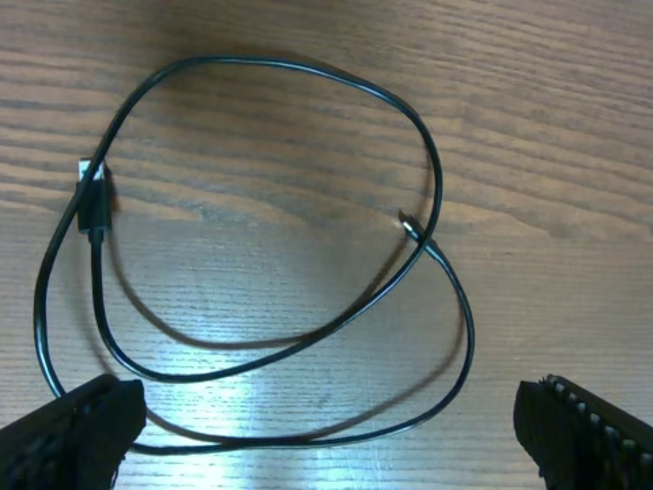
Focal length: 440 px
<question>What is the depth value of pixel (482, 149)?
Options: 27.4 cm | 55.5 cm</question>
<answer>27.4 cm</answer>
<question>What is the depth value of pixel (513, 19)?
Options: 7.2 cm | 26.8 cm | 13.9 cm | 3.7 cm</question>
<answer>26.8 cm</answer>
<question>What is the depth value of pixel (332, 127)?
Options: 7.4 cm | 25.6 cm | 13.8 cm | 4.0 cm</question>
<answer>25.6 cm</answer>
